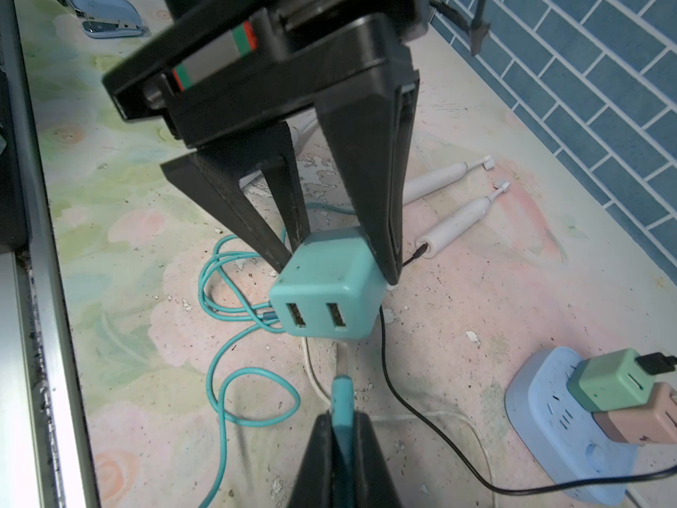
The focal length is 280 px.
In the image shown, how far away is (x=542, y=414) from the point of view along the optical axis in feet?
0.769

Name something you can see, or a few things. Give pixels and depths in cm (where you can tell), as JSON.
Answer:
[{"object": "teal USB cable plug", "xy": [342, 391]}, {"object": "teal cube-shaped USB charger", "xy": [326, 295], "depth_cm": 10.6}, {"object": "tabletop", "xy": [498, 307], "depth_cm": 31.7}]

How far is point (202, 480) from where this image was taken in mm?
175

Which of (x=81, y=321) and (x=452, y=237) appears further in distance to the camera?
(x=452, y=237)

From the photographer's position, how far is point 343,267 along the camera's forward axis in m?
0.111

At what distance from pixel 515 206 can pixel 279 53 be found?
1.457ft

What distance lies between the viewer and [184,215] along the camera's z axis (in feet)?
0.865

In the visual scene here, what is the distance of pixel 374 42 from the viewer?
2.73 inches

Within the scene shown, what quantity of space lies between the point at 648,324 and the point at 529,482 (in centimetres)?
30.6

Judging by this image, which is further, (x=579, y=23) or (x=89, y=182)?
(x=579, y=23)

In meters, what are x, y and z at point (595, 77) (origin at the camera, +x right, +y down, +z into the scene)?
(0.425, -0.273, 0.484)

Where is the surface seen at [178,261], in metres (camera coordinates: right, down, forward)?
(-0.136, 0.006, 0.242)

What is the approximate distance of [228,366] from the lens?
8.34 inches

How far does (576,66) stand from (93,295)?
73.4 centimetres

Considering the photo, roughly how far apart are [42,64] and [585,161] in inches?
30.98

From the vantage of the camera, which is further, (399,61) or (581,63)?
(581,63)

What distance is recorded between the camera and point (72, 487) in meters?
0.159

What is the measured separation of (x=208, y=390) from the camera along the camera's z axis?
19.8 centimetres
